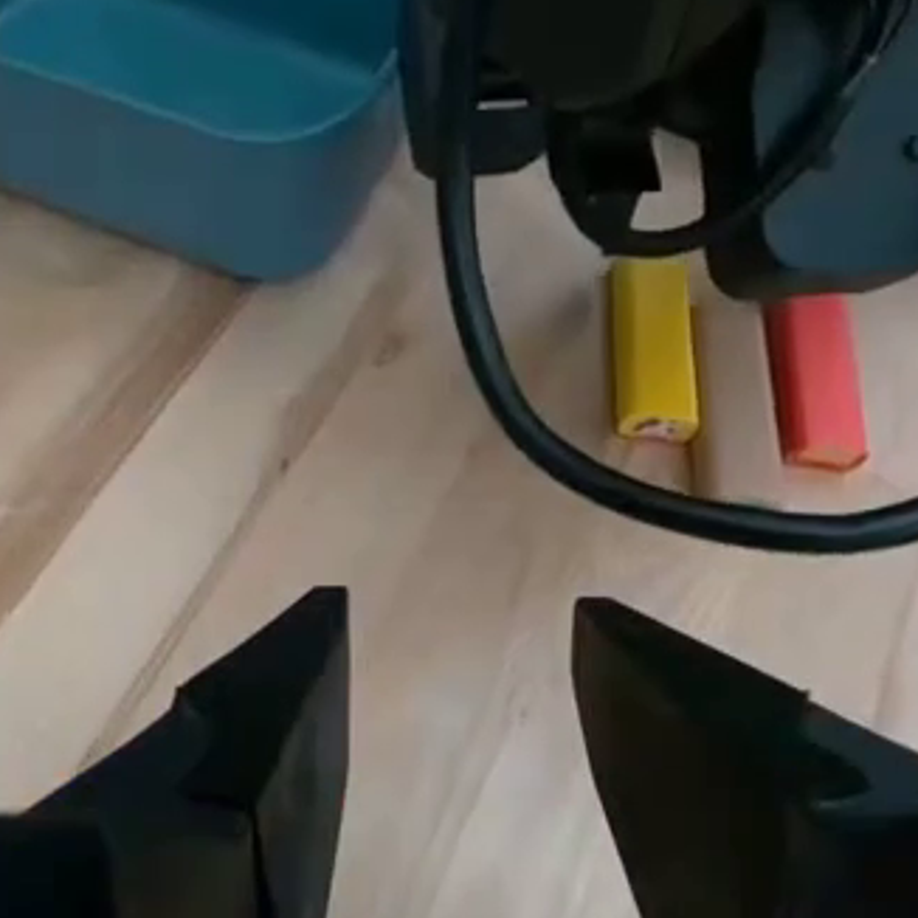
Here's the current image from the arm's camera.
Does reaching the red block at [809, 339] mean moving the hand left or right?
I'd say right.
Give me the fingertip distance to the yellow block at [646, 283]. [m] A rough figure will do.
0.24m, roughly.
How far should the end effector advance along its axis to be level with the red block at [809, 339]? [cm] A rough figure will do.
Something like 21cm.
